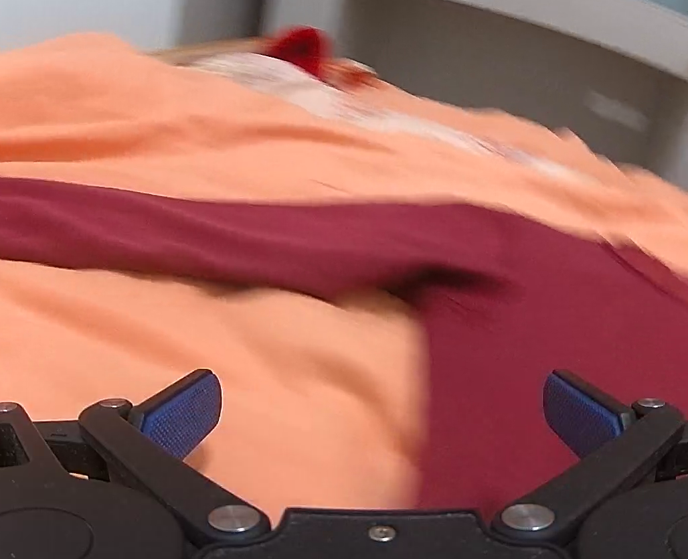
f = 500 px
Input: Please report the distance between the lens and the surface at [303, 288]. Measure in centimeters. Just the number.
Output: 29.8
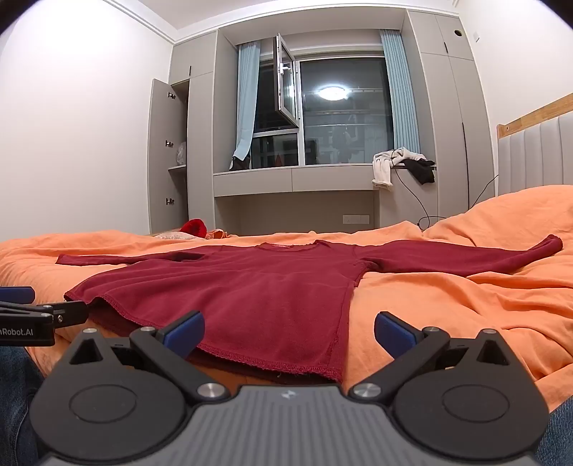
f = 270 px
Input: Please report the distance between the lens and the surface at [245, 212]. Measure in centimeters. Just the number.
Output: 268.1
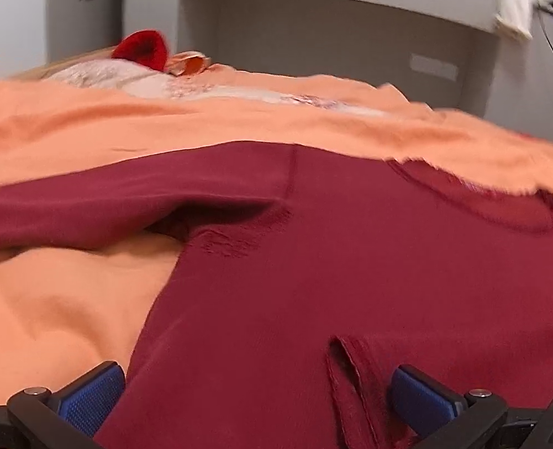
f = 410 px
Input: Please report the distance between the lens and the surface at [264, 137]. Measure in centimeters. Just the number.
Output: 44.9
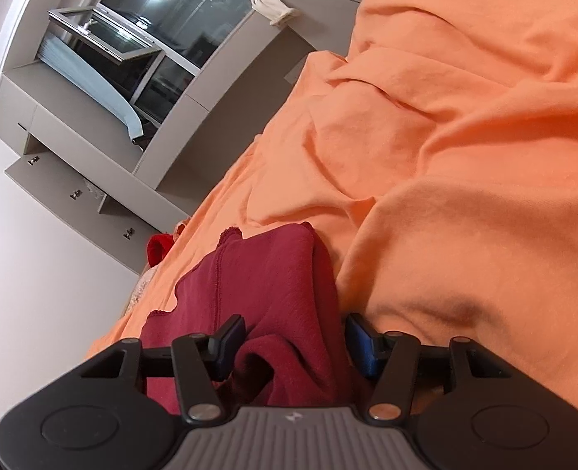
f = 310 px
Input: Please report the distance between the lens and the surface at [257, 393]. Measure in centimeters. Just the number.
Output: 10.6
